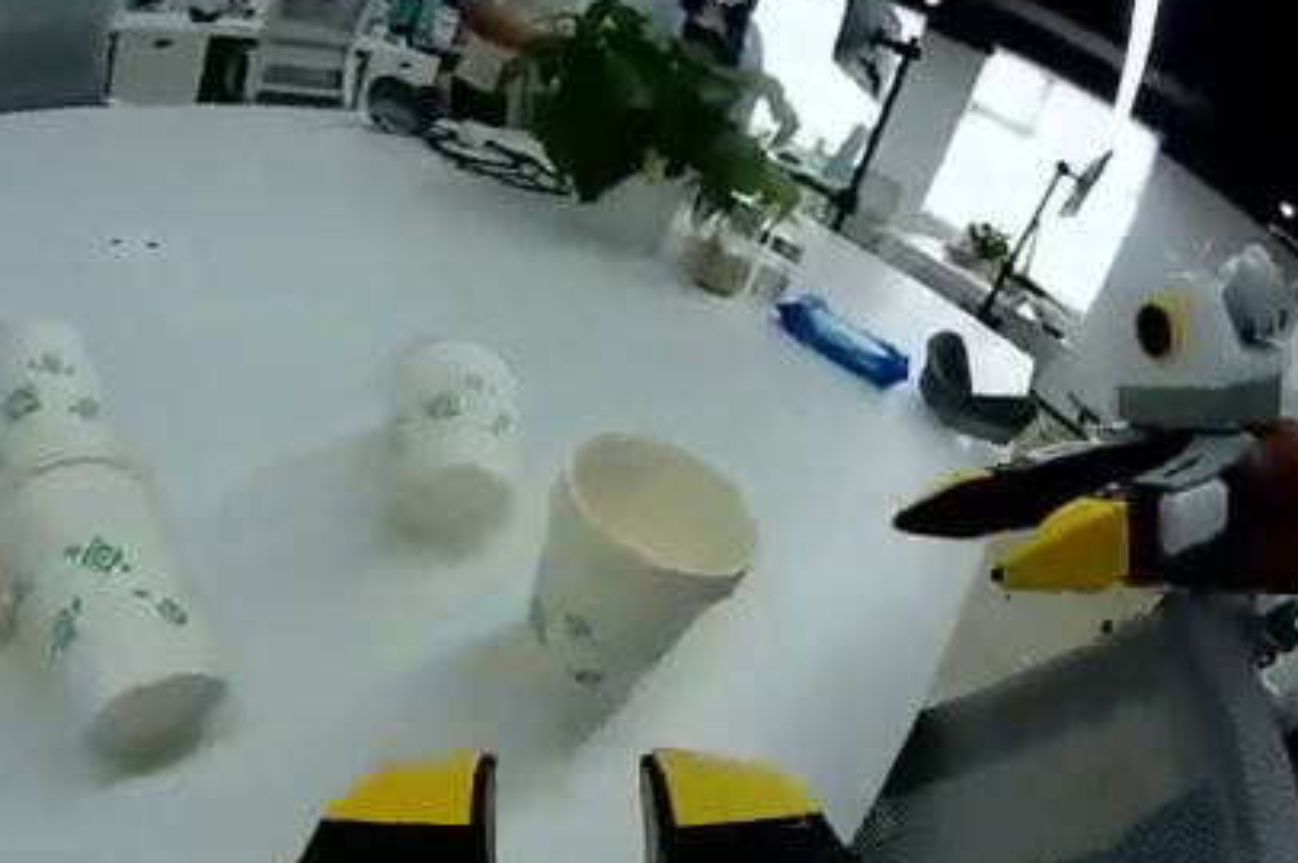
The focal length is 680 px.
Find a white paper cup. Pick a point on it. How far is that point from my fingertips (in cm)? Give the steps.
Where the fingertips would meet: pixel (556, 700), depth: about 12.4 cm
White paper cup: pixel (455, 394), depth: about 31.4 cm
Forward = object depth - fingertip depth = 31.4 - 12.4 = 19.0 cm
Right of the fingertips: about -5.1 cm
Down from the fingertips: about -7.2 cm
Distance = sqrt(forward^2 + right^2 + down^2) = sqrt(19.0^2 + (-5.1)^2 + (-7.2)^2) = 20.9 cm
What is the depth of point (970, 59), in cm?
408.8
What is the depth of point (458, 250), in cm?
64.8
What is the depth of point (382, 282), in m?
0.532
